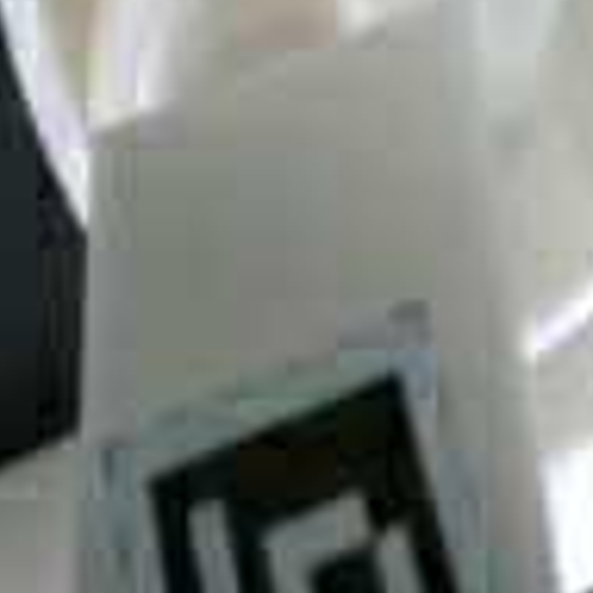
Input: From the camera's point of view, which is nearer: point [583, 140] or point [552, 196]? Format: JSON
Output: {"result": "point [583, 140]"}
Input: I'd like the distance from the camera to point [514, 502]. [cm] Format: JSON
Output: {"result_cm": 7.6}
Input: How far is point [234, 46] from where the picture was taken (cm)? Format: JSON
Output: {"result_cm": 10.5}
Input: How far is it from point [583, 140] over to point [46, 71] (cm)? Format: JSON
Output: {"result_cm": 6.2}
